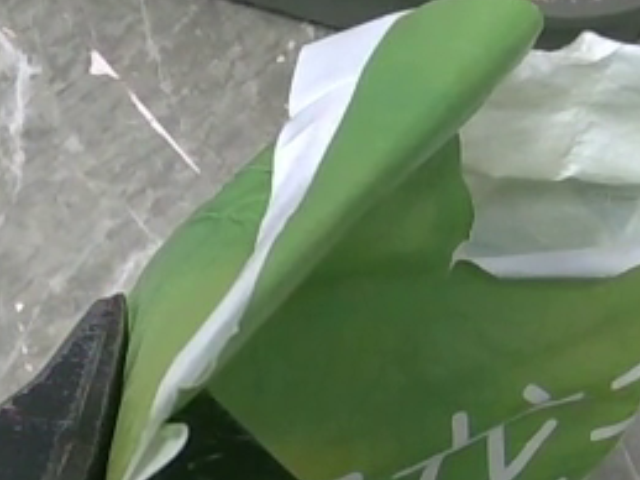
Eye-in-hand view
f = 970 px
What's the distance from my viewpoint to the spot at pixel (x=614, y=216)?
0.232m.
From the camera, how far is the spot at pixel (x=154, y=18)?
0.492m.
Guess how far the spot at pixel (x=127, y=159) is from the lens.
0.448m.
